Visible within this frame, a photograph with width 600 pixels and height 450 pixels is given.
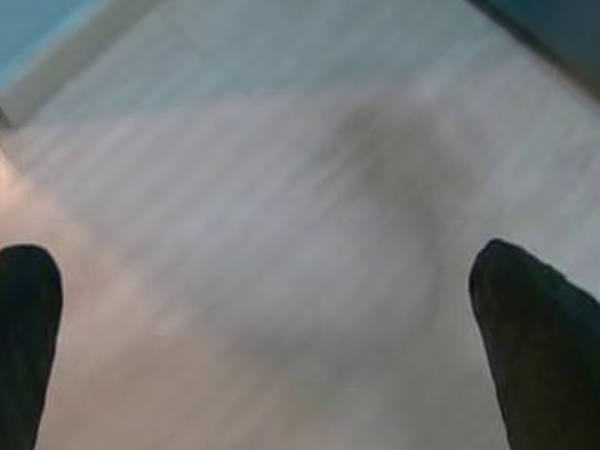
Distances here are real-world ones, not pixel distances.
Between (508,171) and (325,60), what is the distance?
21.6cm

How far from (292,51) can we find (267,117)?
82 mm

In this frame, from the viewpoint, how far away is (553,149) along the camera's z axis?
2.532ft

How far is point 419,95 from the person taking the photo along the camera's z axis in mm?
779

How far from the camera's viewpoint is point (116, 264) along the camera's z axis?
713mm

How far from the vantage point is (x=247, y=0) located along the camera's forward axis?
80.5 cm

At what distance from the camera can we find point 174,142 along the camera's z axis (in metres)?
0.75

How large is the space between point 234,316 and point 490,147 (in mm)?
308

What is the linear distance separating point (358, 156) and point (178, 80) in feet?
0.67

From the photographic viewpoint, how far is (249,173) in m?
0.74

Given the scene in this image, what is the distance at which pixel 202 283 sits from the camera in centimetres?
70.3

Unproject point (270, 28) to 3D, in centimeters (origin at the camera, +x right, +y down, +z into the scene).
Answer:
(-3.2, -21.3, 79.4)

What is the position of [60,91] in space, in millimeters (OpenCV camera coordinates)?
(-258, -144, 771)

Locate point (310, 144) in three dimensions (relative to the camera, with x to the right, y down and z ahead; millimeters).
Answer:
(10, -82, 754)

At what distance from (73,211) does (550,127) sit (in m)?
0.49

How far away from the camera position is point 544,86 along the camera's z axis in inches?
31.19

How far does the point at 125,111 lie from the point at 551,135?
436 millimetres

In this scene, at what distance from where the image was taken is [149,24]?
794mm
